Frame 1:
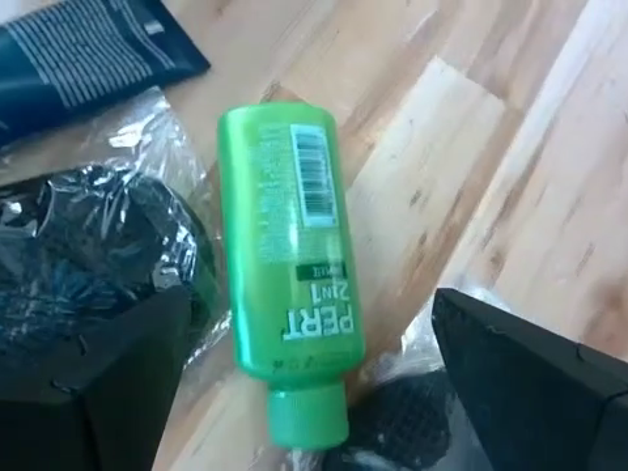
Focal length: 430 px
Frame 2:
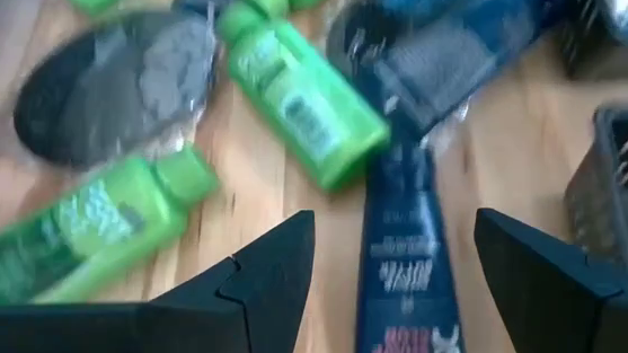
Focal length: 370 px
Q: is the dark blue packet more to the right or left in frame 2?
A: right
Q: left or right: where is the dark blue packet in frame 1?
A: left
